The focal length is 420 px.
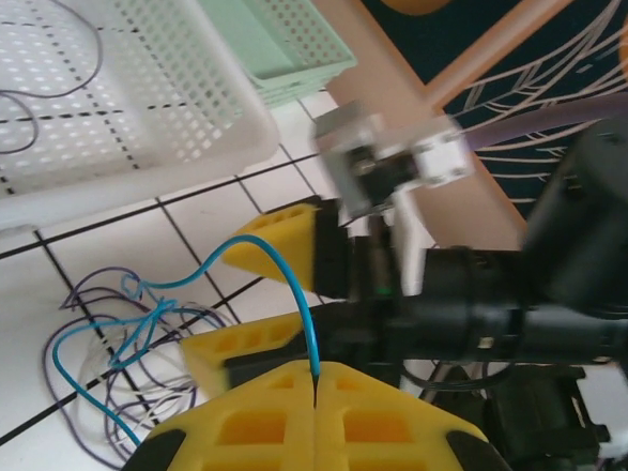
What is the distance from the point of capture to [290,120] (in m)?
0.561

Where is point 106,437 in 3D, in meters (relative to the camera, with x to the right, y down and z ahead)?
(-0.126, 0.122, 0.255)

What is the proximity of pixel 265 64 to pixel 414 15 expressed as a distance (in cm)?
24.1

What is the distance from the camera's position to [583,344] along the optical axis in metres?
0.194

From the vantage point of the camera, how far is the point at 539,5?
0.544 m

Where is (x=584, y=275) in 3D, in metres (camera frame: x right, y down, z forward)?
(0.101, 0.015, 0.158)

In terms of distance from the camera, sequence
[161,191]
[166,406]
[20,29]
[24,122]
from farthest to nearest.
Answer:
[20,29] → [24,122] → [166,406] → [161,191]

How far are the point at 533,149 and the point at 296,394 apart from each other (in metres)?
0.629

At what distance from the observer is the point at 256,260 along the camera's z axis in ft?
0.846

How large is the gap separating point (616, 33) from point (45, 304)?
2.169 feet

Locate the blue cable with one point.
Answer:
(303, 302)

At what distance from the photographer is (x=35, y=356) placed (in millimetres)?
251

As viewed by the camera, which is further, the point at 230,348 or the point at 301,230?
the point at 301,230

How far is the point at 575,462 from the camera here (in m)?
0.322

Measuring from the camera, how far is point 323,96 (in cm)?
65.6

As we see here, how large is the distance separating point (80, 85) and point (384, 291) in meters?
0.337

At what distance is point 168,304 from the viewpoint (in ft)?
1.028

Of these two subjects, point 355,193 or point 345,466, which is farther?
point 355,193
